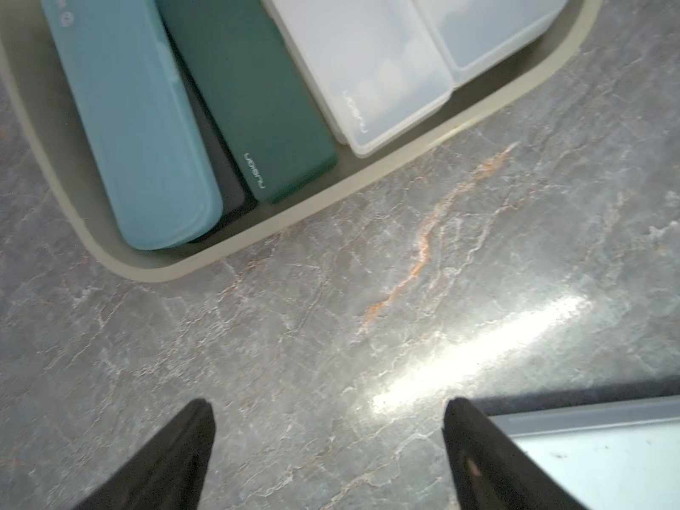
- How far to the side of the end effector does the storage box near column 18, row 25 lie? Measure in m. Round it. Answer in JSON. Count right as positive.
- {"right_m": -0.21}
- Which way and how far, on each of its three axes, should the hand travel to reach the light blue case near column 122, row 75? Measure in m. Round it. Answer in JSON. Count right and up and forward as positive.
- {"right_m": -0.14, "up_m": 0.10, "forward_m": 0.17}
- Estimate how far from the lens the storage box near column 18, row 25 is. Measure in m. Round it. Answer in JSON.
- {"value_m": 0.20}
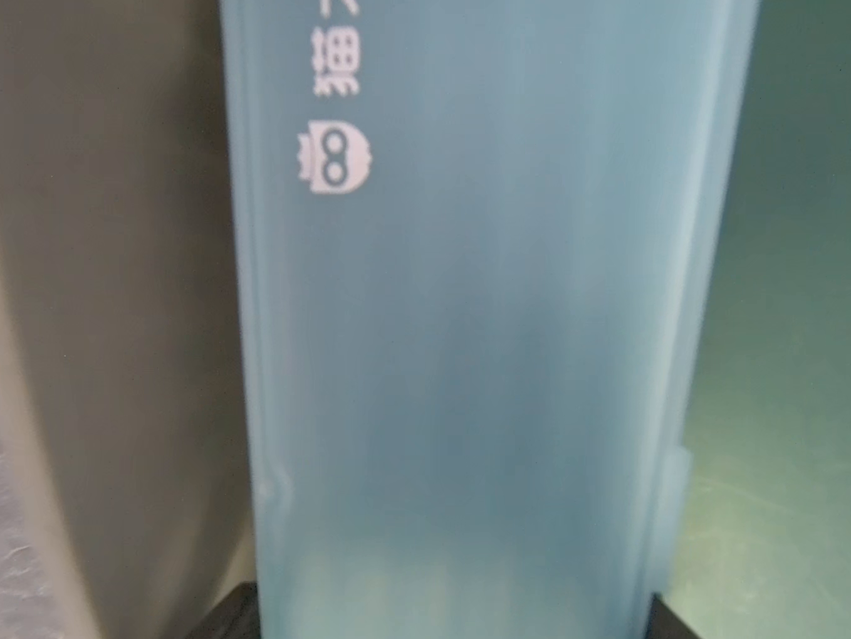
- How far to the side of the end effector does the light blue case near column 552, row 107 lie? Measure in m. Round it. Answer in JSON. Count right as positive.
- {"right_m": 0.02}
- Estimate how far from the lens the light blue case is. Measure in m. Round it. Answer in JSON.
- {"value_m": 0.07}
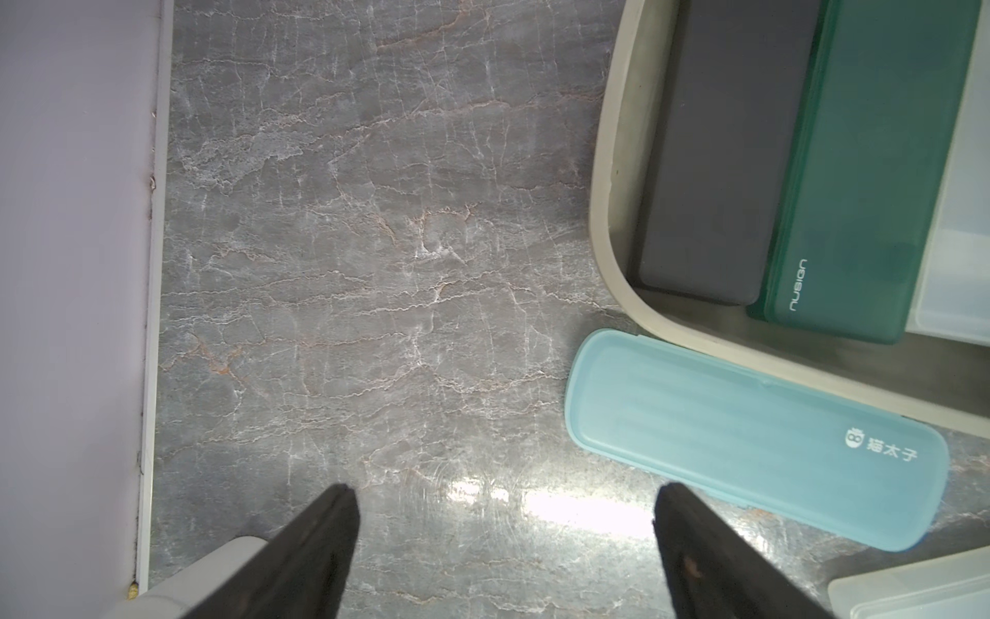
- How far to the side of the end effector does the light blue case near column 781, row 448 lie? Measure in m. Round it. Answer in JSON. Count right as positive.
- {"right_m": 0.17}
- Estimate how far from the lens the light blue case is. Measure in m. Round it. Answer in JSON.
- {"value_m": 0.21}
